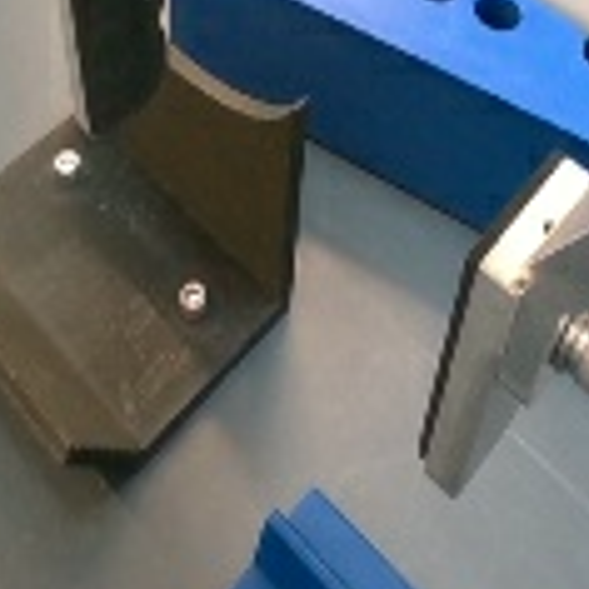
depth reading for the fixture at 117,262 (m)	0.300
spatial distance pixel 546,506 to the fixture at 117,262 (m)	0.171
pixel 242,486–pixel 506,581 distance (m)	0.090
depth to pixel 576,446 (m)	0.284
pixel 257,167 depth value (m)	0.272
